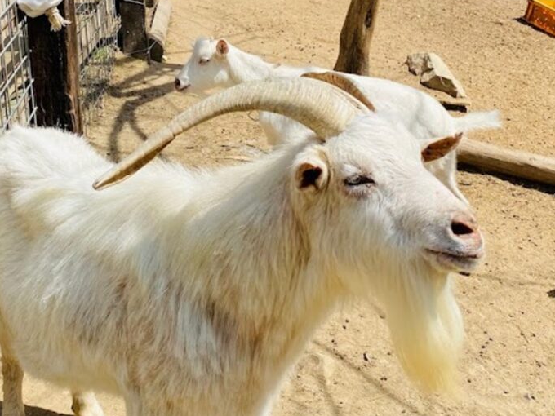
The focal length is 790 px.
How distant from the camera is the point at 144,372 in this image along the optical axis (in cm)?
267

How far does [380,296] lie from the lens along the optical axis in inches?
93.1

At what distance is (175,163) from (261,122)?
2.67 meters

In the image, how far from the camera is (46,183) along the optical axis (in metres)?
2.97

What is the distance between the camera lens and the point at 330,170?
233 cm

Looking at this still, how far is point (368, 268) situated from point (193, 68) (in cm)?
433

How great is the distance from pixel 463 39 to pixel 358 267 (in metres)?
8.17

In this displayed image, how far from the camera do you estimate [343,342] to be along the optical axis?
4418mm

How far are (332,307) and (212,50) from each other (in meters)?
4.09

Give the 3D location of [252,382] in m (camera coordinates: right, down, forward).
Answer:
(-0.08, 0.58, 2.66)

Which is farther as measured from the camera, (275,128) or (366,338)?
(275,128)

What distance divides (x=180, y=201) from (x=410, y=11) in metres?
8.70

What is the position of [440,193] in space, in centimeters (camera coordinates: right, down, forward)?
(47, -4, 225)

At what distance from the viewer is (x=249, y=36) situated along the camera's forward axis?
28.8 feet

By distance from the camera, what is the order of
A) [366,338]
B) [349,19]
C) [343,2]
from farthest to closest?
[343,2], [349,19], [366,338]

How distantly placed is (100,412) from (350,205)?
1.91 metres

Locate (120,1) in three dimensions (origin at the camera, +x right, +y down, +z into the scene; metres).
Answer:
(-1.50, -1.97, 7.56)

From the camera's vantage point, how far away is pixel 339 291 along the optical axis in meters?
2.51

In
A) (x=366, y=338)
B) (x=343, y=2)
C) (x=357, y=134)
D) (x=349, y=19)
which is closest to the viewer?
(x=357, y=134)

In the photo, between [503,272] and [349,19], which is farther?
[349,19]

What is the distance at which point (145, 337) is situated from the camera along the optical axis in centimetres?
265

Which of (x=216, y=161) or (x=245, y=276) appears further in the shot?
(x=216, y=161)

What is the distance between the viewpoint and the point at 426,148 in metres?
2.61
